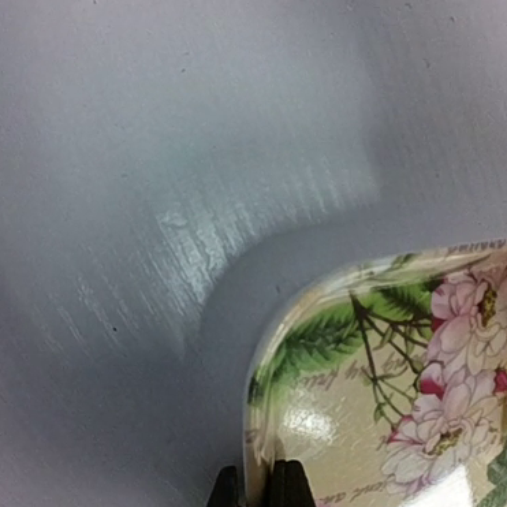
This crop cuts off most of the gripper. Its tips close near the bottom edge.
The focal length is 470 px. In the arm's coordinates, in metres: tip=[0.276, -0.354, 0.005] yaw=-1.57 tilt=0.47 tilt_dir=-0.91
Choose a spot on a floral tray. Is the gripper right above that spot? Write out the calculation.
Floral tray: at (399, 373)
Where the gripper would land: (260, 483)
Error right in the picture ≈ 0.034 m
Error up in the picture ≈ 0.022 m
Picture right, in the arm's axes = (cos(yaw), sin(yaw)) = (cos(-1.57), sin(-1.57)) = (0.001, -1.000)
Picture up, in the arm's axes = (-sin(yaw), cos(yaw)) = (1.000, 0.001)
Move = error right * picture right + error up * picture up = 0.034 * (0.001, -1.000) + 0.022 * (1.000, 0.001) = (0.022, -0.034) m
Target = tip + move = (0.276, -0.354) + (0.022, -0.034) = (0.298, -0.388) m
Length of the move = sqrt(0.022^2 + (-0.034)^2) = 0.040 m
Lined up (within 0.02 m)? 0.040 >= 0.02, so no
